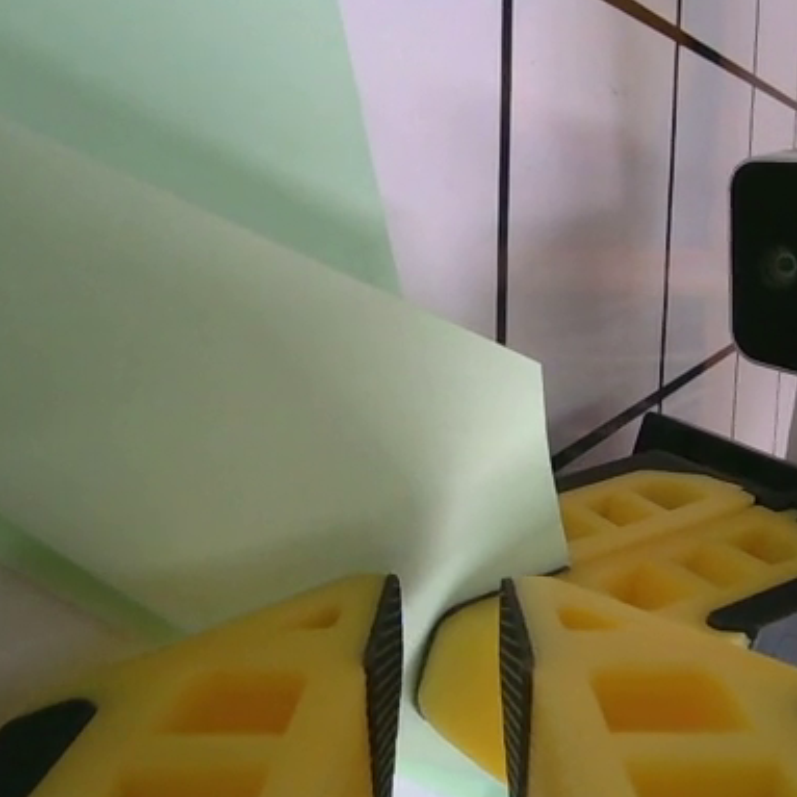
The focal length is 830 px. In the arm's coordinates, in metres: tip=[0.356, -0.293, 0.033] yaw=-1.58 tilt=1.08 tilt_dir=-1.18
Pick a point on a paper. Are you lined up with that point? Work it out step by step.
Paper: at (167, 42)
Going straight down, the gripper lands at: (294, 569)
Gap right in the picture ≈ -0.019 m
Gap up in the picture ≈ 0.063 m
Picture right, in the arm's axes = (cos(yaw), sin(yaw)) = (cos(-1.58), sin(-1.58)) = (-0.009, -1.000)
Picture up, in the arm's axes = (-sin(yaw), cos(yaw)) = (1.000, -0.009)
Move = gap right × picture right + gap up × picture up = -0.019 × (-0.009, -1.000) + 0.063 × (1.000, -0.009) = (0.063, 0.018) m
New position = tip + move = (0.356, -0.293) + (0.063, 0.018) = (0.419, -0.275) m
Length of the move = √(0.063² + 0.018²) = 0.066 m
Lined up (within 0.02 m)? 0.066 ≥ 0.02, so no
